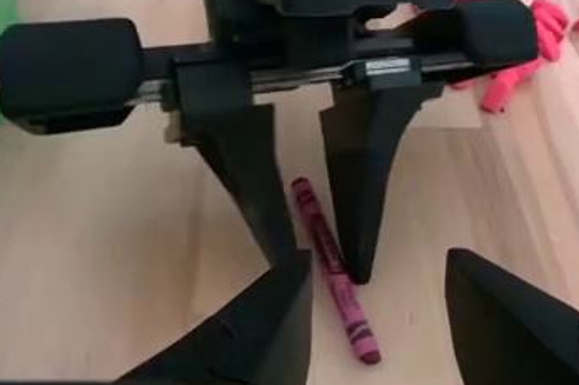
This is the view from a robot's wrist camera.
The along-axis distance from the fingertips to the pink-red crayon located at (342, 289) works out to 8.3 centimeters.
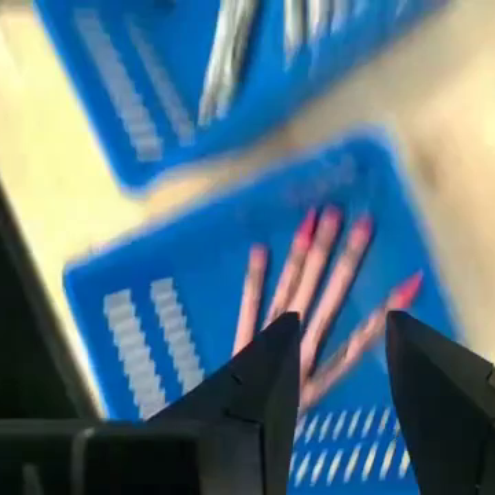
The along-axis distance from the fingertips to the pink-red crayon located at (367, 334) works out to 6.8 centimeters.
